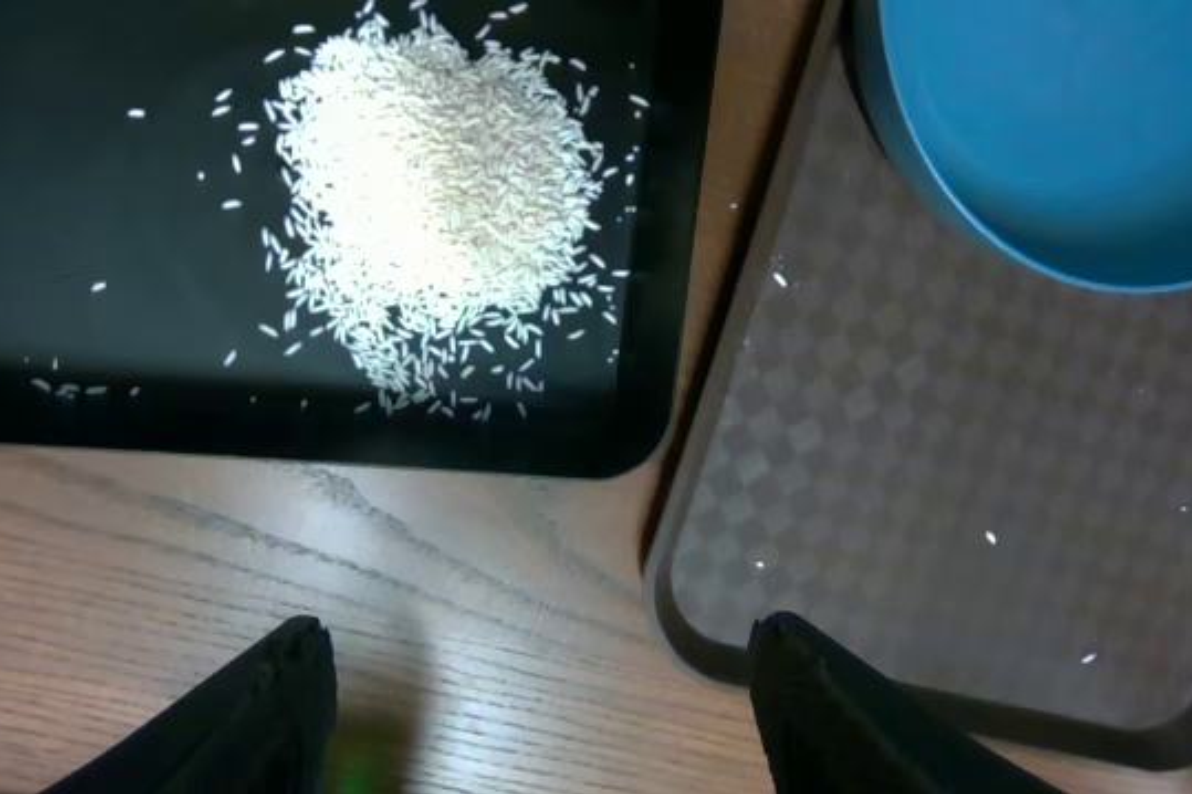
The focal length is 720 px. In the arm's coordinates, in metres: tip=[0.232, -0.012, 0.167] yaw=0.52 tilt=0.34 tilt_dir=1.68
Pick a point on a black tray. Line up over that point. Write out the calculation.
Black tray: at (40, 195)
Where the gripper would land: (467, 422)
Gap right in the picture ≈ -0.142 m
Gap up in the picture ≈ 0.079 m
Picture right, in the arm's axes = (cos(yaw), sin(yaw)) = (cos(0.52), sin(0.52)) = (0.868, 0.497)
Picture up, in the arm's axes = (-sin(yaw), cos(yaw)) = (-0.497, 0.868)
Move = gap right × picture right + gap up × picture up = -0.142 × (0.868, 0.497) + 0.079 × (-0.497, 0.868) = (-0.163, -0.002) m
Target = tip + move = (0.232, -0.012) + (-0.163, -0.002) = (0.069, -0.014) m
Length of the move = √((-0.163)² + (-0.002)²) = 0.163 m
Lined up before the move (within 0.02 m)? 0.163 ≥ 0.02, so no
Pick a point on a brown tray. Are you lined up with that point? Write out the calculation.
Brown tray: at (956, 478)
Where the gripper would land: (467, 422)
Gap right in the picture ≈ 0.202 m
Gap up in the picture ≈ -0.027 m
Picture right, in the arm's axes = (cos(yaw), sin(yaw)) = (cos(0.52), sin(0.52)) = (0.868, 0.497)
Picture up, in the arm's axes = (-sin(yaw), cos(yaw)) = (-0.497, 0.868)
Move = gap right × picture right + gap up × picture up = 0.202 × (0.868, 0.497) + (-0.027) × (-0.497, 0.868) = (0.189, 0.077) m
Target = tip + move = (0.232, -0.012) + (0.189, 0.077) = (0.421, 0.065) m
Length of the move = √(0.189² + 0.077²) = 0.204 m
Lined up (within 0.02 m)? 0.204 ≥ 0.02, so no
